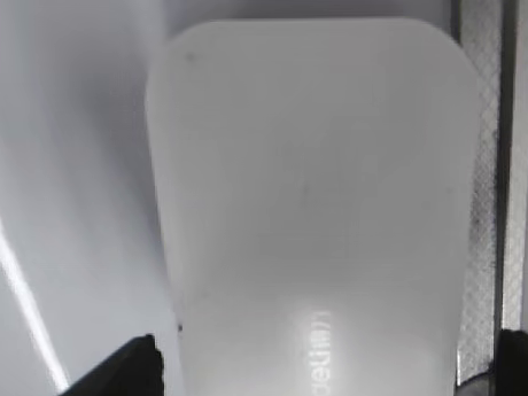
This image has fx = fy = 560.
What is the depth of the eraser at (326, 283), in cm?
11.7
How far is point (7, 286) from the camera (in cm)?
15.5
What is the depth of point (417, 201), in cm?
11.1
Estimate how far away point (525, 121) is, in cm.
13.6
